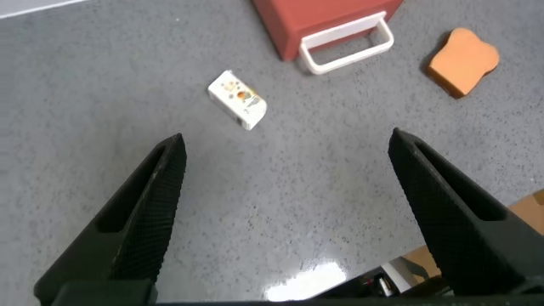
Q1. Edge to edge, how wide is the white handle, in centimetres? Tell me briefly.
A1. Probably around 5.9 centimetres.

